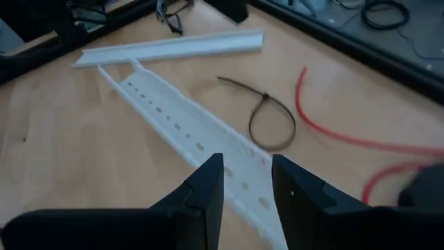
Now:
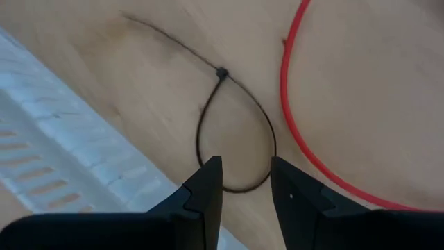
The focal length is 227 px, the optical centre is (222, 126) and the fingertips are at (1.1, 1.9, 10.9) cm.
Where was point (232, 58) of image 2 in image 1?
[270, 91]
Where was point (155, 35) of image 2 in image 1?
[229, 85]
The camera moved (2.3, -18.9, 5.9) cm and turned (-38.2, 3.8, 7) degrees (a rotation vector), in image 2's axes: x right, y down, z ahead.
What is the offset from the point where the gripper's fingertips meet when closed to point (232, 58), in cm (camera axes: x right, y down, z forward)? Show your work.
Same point in image 1: (270, 91)
Lens distortion: small
Without the rotation = (270, 91) rotated by (38.2, -3.8, -7) degrees = (253, -123)
Disparity in y = -123 − 58 = -181 px
Pixels from centre = -123 − 126 = -249 px
Depth = (focal length × move down − pixels from centre × move ahead) / disparity = (227 × (-18.9) − (-249) × 5.9) / (-181) = (-4290.3 − (-1469.1)) / (-181) = -2821.2 / (-181) = 15.6 cm
Right of the camera = (x − centre x) × depth / focal length = (232 − 222) × 15.6 / 227 = 0.7 cm
Down from the camera = (y − centre y) × depth / focal length = (58 − 126) × 15.6 / 227 = -4.7 cm
Offset = (right, down, depth) − fingertips = (0.7, -4.7, 15.6) − (1.1, 1.9, 10.9) = (-0.4, -6.6, 4.7) cm
Between the fingers? no
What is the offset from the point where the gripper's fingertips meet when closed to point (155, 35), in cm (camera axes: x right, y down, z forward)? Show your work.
Same point in image 1: (229, 85)
Lens distortion: small
Without the rotation = (229, 85) rotated by (38.2, -3.8, -7) degrees = (193, -130)
Disparity in y = -130 − 35 = -165 px
Pixels from centre = -130 − 126 = -256 px
Depth = (focal length × move down − pixels from centre × move ahead) / disparity = (227 × (-18.9) − (-256) × 5.9) / (-165) = (-4290.3 − (-1510.4)) / (-165) = -2779.9 / (-165) = 16.8 cm
Right of the camera = (x − centre x) × depth / focal length = (155 − 222) × 16.8 / 227 = -5.0 cm
Down from the camera = (y − centre y) × depth / focal length = (35 − 126) × 16.8 / 227 = -6.7 cm
Offset = (right, down, depth) − fingertips = (-5.0, -6.7, 16.8) − (1.1, 1.9, 10.9) = (-6.1, -8.6, 5.9) cm
Between the fingers? no
